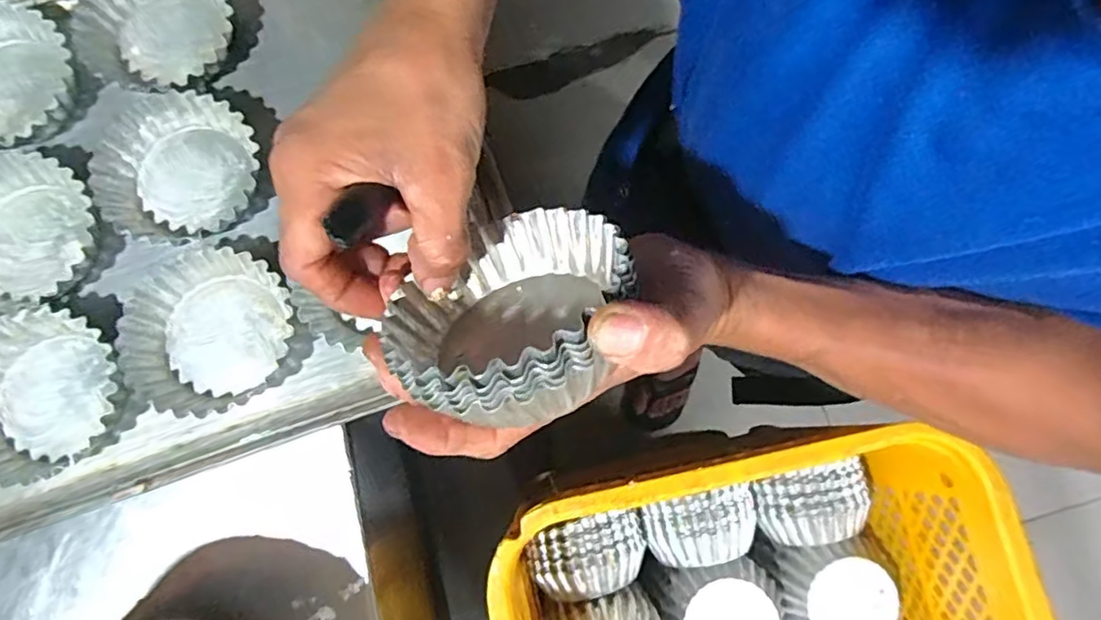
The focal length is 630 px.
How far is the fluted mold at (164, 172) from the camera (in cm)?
40.3
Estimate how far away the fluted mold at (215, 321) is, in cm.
38.3
